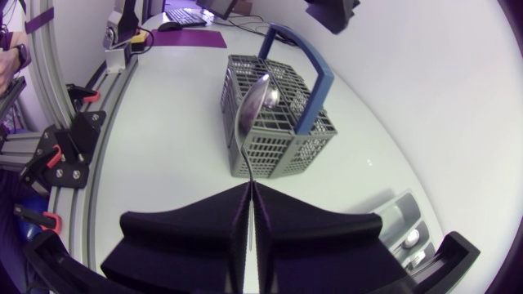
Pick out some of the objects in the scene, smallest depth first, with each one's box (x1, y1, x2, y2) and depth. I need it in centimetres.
1. gray plastic cutlery basket: [221, 24, 337, 178], 25.4 cm
2. black computer mouse: [158, 21, 182, 32], 69.6 cm
3. purple mat: [146, 29, 227, 48], 69.9 cm
4. computer keyboard: [166, 9, 206, 27], 87.3 cm

